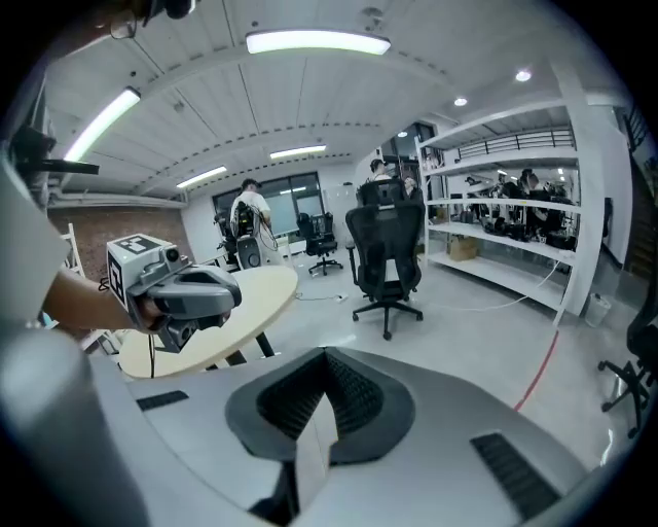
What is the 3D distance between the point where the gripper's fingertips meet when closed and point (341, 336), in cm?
140.0

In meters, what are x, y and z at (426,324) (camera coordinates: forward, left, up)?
(1.253, -0.929, -0.506)

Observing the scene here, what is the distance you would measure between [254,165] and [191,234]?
119.54 inches

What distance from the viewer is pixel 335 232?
484.0 centimetres

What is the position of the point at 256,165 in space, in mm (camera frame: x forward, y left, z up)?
(3827, 2000, 3043)

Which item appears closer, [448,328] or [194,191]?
[448,328]

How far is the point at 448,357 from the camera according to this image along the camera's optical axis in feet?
2.882

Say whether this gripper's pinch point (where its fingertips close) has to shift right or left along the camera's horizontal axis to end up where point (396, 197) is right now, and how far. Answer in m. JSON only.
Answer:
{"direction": "right", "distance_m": 0.450}

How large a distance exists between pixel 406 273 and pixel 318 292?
56.48 inches

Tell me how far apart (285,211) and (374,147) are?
349.7 cm

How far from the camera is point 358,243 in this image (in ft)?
3.657

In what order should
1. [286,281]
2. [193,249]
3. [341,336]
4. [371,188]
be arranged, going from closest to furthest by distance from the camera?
[286,281] < [371,188] < [341,336] < [193,249]

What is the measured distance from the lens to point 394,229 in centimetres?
98.2

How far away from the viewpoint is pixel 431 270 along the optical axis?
221.4 centimetres

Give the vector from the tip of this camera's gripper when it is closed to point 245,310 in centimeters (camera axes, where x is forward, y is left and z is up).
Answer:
(43.5, 29.4, -9.9)

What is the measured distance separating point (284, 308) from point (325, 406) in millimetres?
764

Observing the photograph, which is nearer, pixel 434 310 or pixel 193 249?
pixel 434 310

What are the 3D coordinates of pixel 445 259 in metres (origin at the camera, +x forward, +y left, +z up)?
(2.050, -1.846, 0.153)

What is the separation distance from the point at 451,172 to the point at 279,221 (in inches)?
186.58

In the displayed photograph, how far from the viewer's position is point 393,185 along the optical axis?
0.854 metres

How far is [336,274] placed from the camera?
2.838 metres

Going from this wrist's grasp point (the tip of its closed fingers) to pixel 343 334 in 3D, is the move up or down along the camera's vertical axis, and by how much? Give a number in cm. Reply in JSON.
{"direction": "down", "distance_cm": 54.7}

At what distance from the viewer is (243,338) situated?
1.284 feet

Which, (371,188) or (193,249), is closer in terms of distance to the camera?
(371,188)

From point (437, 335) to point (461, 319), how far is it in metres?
0.341

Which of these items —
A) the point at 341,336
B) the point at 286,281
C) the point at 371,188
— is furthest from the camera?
the point at 341,336

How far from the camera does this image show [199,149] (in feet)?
6.832
